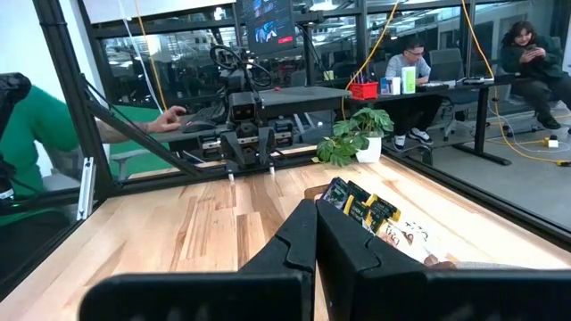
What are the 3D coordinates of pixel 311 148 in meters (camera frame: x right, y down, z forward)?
(0.060, -0.037, 0.826)

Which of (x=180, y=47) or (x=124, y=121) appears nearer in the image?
(x=124, y=121)

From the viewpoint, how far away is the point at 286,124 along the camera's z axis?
58.0cm

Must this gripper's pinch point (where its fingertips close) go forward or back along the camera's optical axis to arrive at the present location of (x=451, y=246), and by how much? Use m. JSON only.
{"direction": "forward", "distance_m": 0.269}

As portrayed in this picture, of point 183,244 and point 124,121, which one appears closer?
point 183,244

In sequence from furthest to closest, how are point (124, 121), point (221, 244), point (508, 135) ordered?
point (508, 135) → point (124, 121) → point (221, 244)

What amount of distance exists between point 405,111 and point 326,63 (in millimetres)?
964

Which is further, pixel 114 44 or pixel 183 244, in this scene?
pixel 114 44

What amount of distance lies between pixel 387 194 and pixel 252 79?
35.4 cm

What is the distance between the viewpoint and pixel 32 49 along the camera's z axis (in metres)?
1.952

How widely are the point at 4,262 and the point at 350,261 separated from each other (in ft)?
1.984

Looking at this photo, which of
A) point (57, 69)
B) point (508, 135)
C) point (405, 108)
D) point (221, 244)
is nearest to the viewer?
point (221, 244)

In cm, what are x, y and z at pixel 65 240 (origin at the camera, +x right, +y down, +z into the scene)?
(-38.5, 13.5, 49.0)

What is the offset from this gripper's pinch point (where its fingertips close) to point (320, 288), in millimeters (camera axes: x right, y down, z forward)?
(24, 127, 222)

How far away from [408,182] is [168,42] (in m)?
2.968

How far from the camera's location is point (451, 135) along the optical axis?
3.633 m

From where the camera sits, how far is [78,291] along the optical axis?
36.3 centimetres

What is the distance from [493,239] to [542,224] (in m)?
0.070

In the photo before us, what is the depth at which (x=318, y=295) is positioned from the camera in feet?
1.052

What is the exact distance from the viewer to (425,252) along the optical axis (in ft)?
0.940

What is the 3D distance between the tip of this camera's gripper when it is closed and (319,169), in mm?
601

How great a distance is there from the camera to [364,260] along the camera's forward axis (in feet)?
0.203

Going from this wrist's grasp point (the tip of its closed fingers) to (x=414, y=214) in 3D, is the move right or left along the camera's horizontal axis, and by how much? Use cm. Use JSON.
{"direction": "right", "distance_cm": 18.9}

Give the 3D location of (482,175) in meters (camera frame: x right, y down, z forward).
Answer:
(1.751, 0.126, 2.635)

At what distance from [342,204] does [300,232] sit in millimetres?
331

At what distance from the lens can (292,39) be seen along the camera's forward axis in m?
1.181

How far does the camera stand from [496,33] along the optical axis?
331.1cm
